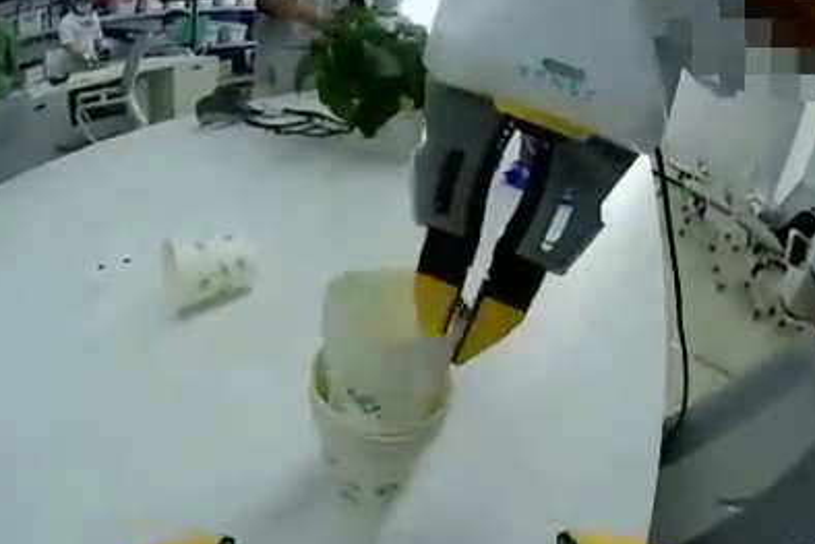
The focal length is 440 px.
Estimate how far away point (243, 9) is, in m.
4.238
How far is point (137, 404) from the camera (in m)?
0.307
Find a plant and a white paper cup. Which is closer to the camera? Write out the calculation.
Plant: pixel (365, 67), depth ≈ 65.1 cm
White paper cup: pixel (369, 466), depth ≈ 22.6 cm
Depths: 22.6 < 65.1
Closer: white paper cup
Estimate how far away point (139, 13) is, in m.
3.428
